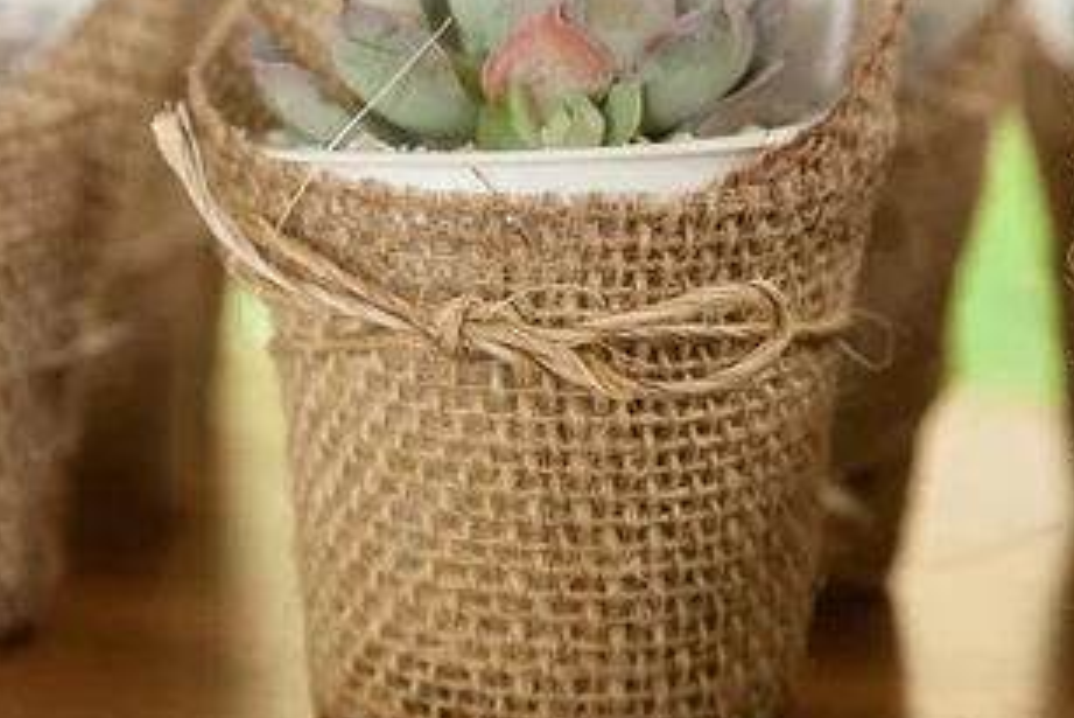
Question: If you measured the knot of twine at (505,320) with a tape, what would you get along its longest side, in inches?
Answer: 2.6

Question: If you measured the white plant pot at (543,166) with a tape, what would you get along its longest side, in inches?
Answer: 2.0

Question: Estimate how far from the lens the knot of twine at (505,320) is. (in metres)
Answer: 0.386

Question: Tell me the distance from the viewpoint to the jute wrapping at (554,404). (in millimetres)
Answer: 392

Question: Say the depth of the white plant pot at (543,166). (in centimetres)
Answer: 38.6

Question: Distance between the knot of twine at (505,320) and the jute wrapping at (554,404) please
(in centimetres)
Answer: 1.1

